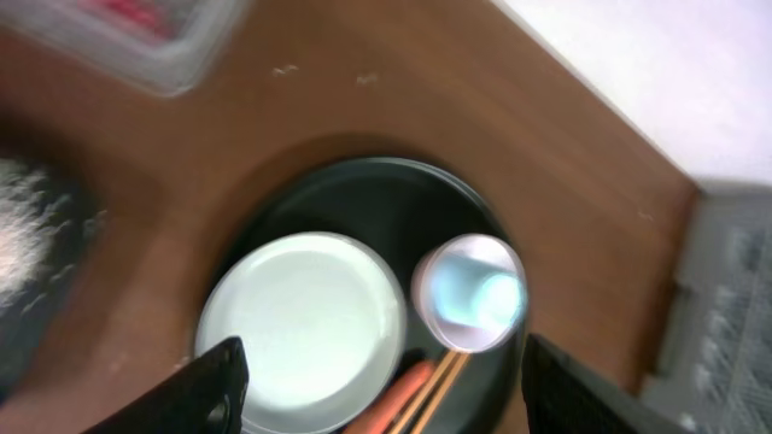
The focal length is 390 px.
Query: What is the remaining forward travel for the fingers to reach the shallow black tray at pixel (x=392, y=203)?
[1] 627 millimeters
[2] 895 millimeters
[3] 308 millimeters
[4] 439 millimeters
Result: 3
Query: How far do I need to slide sideways to line up with the shallow black tray at pixel (x=392, y=203)? [millimeters] No need to be exact.
Result: right: 5 millimeters
